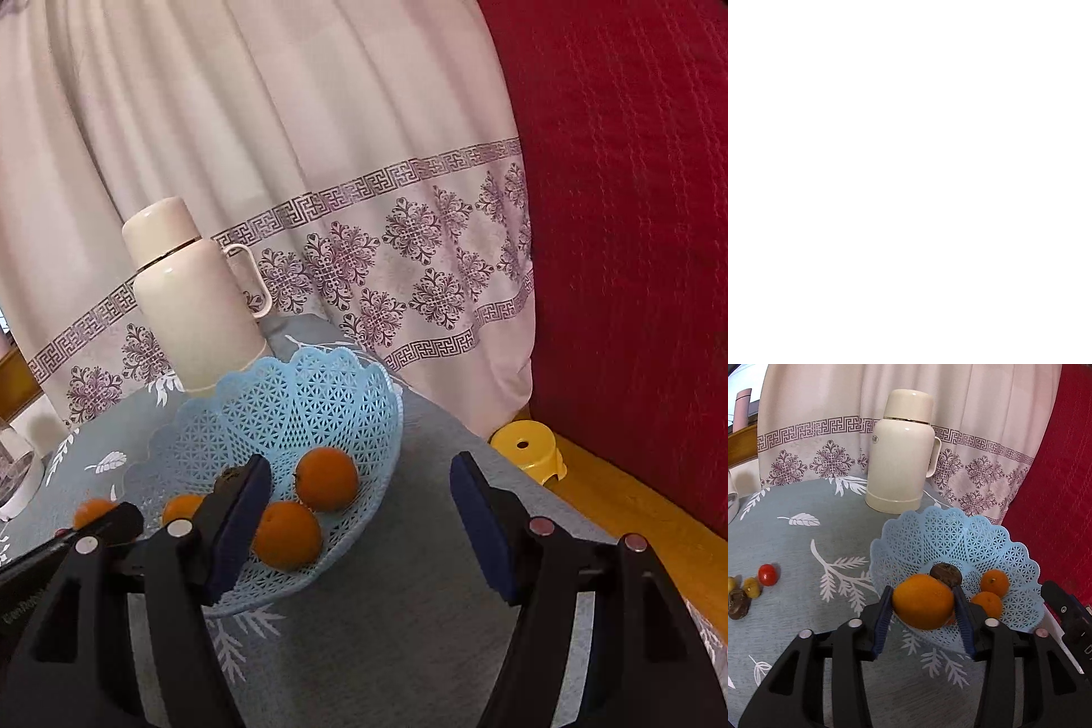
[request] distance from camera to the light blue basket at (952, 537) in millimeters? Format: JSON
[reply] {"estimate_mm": 267}
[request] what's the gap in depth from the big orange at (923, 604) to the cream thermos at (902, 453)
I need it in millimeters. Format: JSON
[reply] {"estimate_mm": 178}
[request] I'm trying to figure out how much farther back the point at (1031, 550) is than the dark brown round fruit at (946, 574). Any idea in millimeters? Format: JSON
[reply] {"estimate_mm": 607}
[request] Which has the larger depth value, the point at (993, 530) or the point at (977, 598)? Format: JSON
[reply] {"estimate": "point at (993, 530)"}
